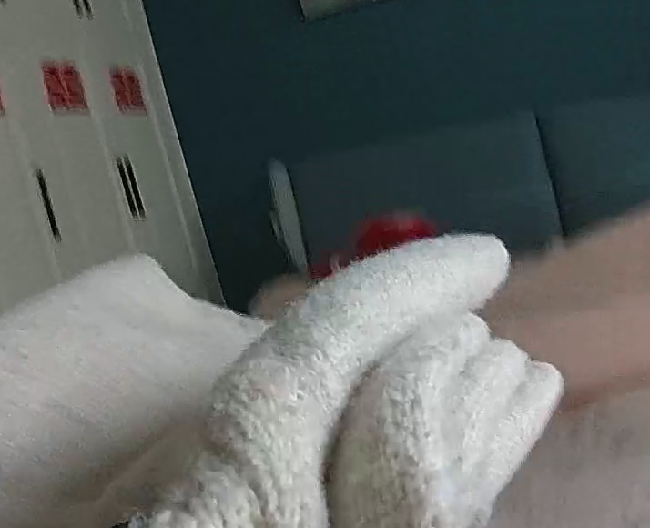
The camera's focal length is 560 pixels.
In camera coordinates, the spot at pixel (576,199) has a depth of 1.8 m.
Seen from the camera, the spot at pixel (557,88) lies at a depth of 1.9 m.
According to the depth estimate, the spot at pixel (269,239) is 2.3 m from the camera.
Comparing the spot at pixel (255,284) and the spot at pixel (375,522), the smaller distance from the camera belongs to the spot at pixel (375,522).
